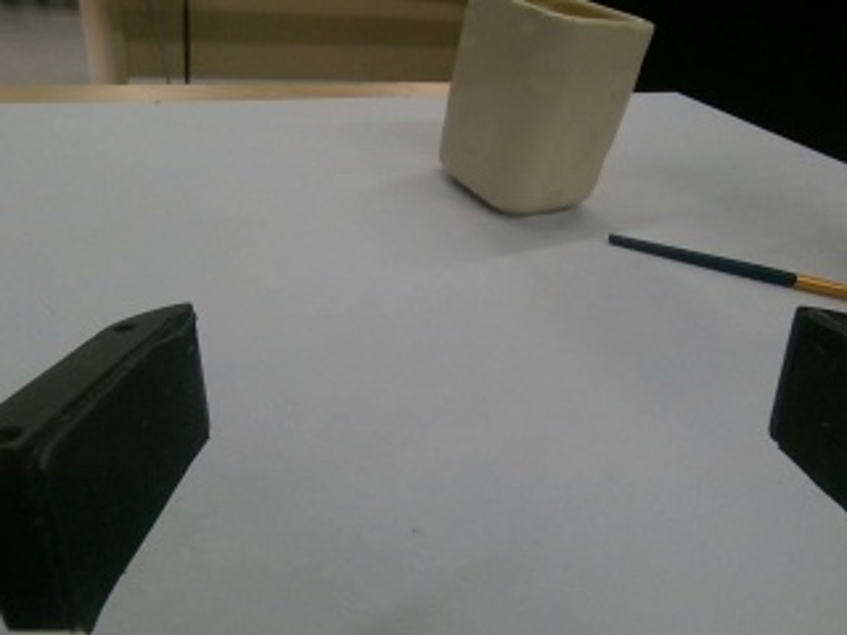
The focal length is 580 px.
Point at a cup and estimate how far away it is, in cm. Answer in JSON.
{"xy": [551, 54], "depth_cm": 27.8}
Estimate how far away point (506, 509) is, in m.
0.18
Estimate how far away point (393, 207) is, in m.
0.32
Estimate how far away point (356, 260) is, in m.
0.27
